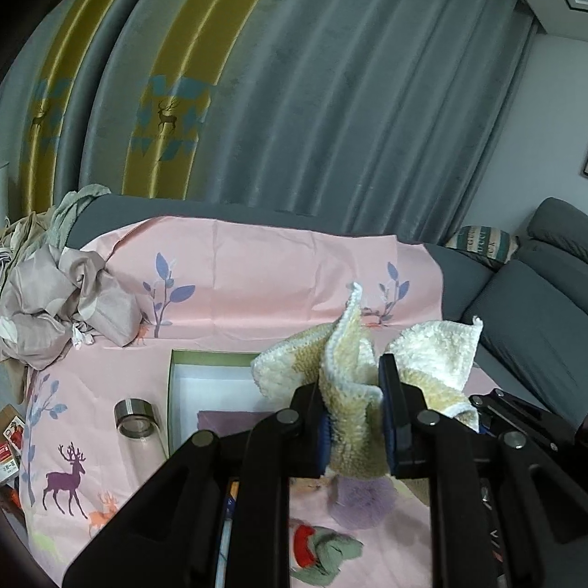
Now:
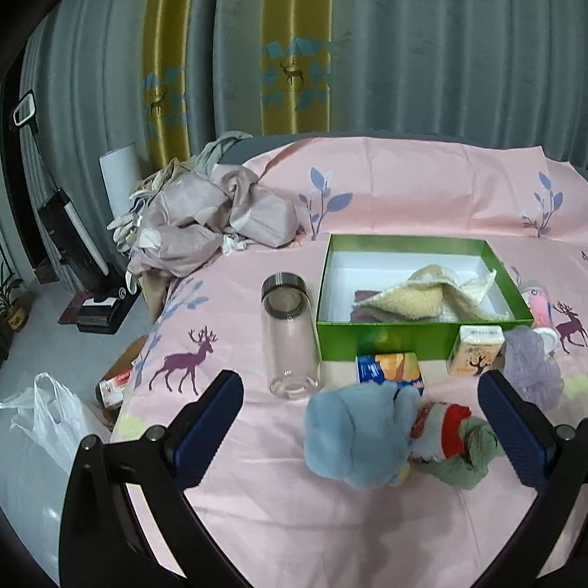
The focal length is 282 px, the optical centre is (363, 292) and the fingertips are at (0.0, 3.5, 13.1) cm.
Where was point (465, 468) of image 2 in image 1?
[319, 572]
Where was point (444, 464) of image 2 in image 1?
[302, 571]
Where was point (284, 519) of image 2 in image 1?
out of view
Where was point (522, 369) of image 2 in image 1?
[356, 493]
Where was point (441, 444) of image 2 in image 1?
[295, 558]
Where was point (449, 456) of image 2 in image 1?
[304, 566]
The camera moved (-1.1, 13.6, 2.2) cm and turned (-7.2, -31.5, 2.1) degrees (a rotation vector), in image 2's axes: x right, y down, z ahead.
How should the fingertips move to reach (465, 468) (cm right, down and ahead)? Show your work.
Same point in image 1: (319, 572)
Lens distortion: too large to triangulate
Depth by eye ≈ 20.5 cm
Right of the camera ≈ 9.1 cm
Down from the camera ≈ 15.7 cm
Offset = (right, down, depth) − fingertips = (9.1, 15.7, 20.5) − (0.0, 3.5, 13.1) = (9.1, 12.2, 7.4) cm
Between the fingers? no
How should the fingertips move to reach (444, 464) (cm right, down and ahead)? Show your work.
Same point in image 1: (302, 571)
Lens distortion: too large to triangulate
Depth by eye ≈ 21.5 cm
Right of the camera ≈ 7.3 cm
Down from the camera ≈ 15.7 cm
Offset = (right, down, depth) − fingertips = (7.3, 15.7, 21.5) − (0.0, 3.5, 13.1) = (7.3, 12.2, 8.4) cm
Between the fingers? no
